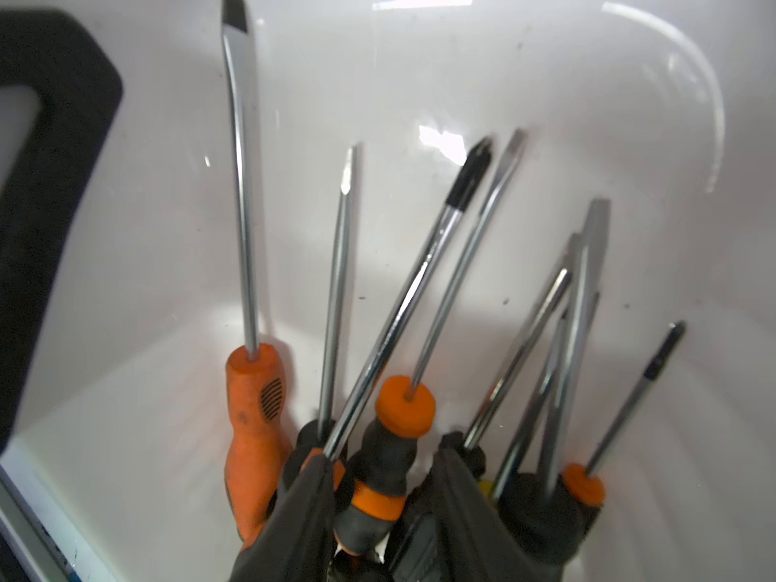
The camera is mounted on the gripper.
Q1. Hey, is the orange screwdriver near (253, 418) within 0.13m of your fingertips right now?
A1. Yes

